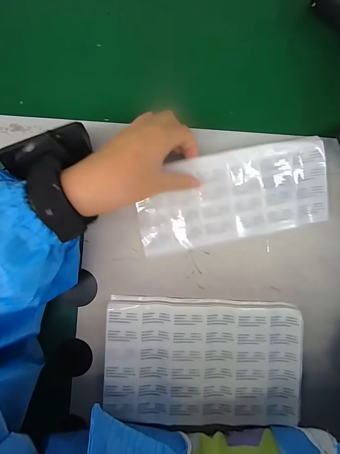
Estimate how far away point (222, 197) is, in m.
0.254
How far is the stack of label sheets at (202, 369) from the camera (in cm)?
25.8
